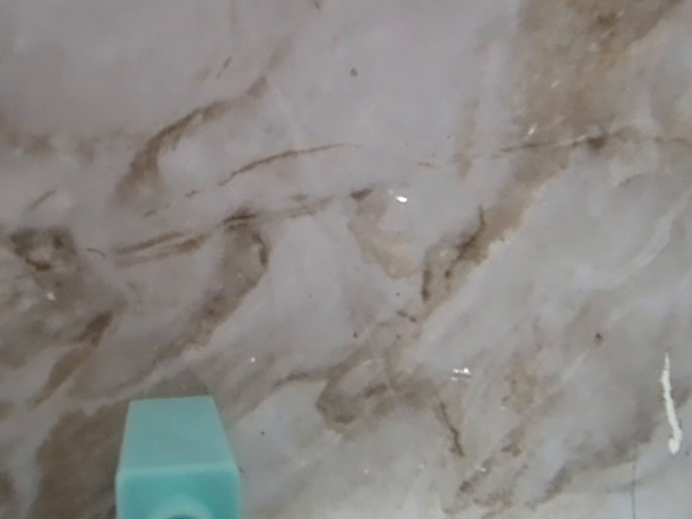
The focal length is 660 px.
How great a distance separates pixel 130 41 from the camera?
4.37 inches

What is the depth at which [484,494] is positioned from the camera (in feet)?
0.450

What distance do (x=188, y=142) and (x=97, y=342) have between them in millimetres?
37

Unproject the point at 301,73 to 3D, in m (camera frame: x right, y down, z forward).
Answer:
(-0.009, -0.031, 0.122)

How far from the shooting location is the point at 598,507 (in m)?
0.145

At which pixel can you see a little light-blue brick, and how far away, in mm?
(181, 495), 80 mm

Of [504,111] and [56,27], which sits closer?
[56,27]

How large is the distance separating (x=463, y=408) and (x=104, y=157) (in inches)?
3.18

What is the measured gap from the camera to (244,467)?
0.121 m

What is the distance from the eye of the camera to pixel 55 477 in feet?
0.360

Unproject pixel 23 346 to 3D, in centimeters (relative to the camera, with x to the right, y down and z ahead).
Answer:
(-5.7, 1.5, 10.7)

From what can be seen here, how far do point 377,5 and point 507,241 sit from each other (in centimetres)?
4.8

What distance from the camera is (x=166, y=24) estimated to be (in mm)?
113

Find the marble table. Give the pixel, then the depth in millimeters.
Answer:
[584,156], 140 millimeters

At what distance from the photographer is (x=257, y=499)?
12.2cm

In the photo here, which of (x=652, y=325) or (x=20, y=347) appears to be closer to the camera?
(x=20, y=347)

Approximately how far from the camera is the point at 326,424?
126mm
